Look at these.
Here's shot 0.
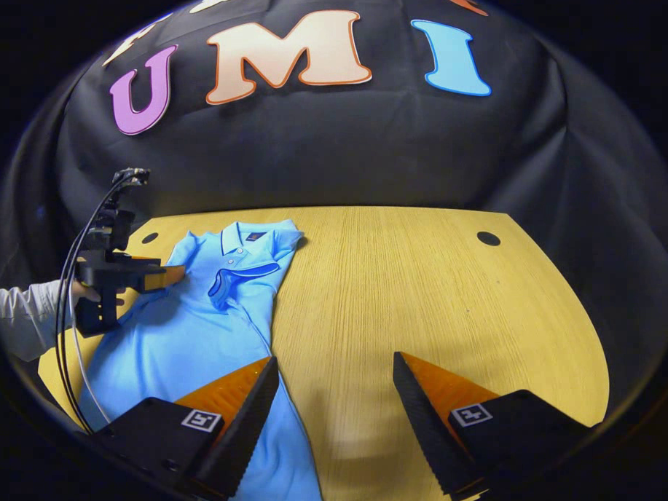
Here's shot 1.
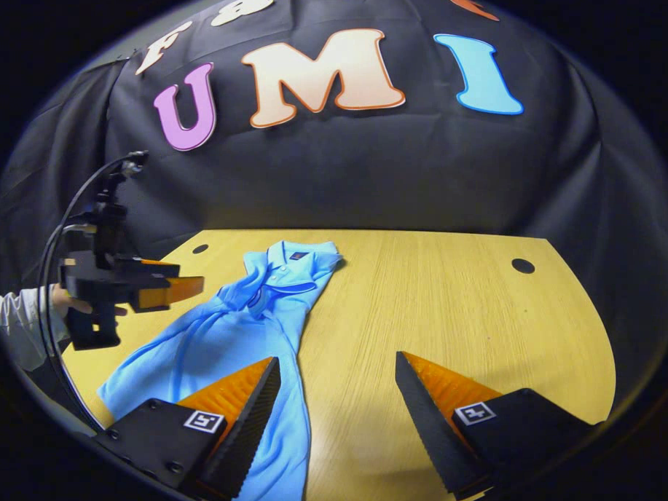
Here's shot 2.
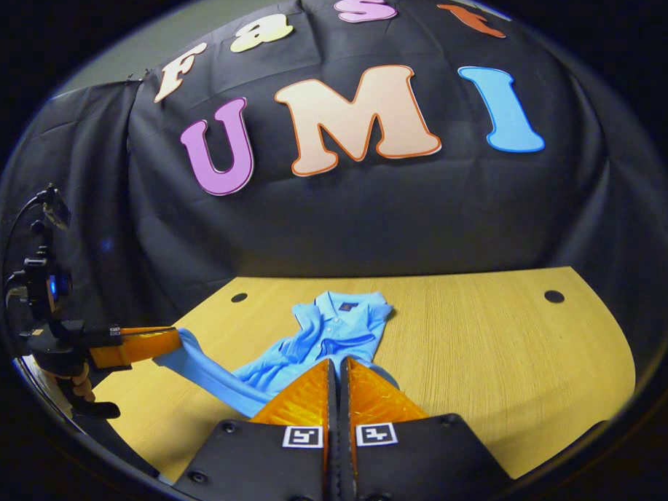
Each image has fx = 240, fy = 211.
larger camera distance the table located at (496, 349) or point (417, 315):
Point (417, 315)
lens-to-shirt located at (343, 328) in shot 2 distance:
0.445 meters
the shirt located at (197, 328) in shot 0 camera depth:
0.265 meters
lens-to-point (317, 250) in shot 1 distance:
0.517 meters
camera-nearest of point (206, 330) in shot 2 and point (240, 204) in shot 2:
Point (206, 330) in shot 2
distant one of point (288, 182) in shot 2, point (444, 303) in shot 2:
Point (288, 182) in shot 2
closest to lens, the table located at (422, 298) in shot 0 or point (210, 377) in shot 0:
Point (210, 377) in shot 0
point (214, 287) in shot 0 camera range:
0.276 meters
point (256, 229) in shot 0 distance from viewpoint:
0.488 meters
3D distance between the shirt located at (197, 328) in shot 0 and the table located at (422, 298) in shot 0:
0.315 meters
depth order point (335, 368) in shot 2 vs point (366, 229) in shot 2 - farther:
Point (366, 229) in shot 2
